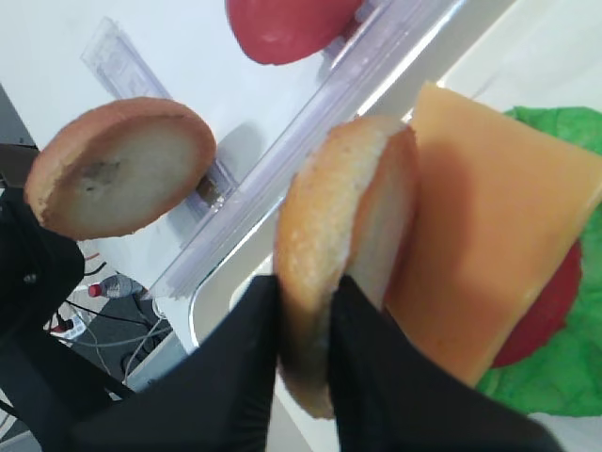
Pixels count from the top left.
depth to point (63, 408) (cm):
41
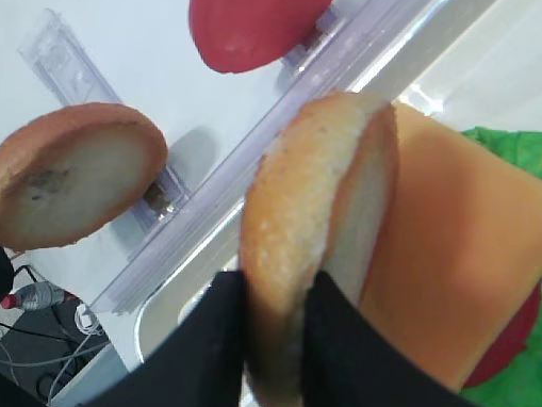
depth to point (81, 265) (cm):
34
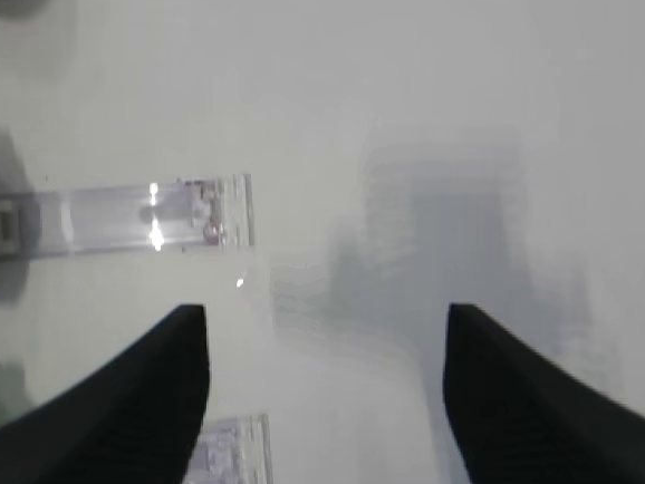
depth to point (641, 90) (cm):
30
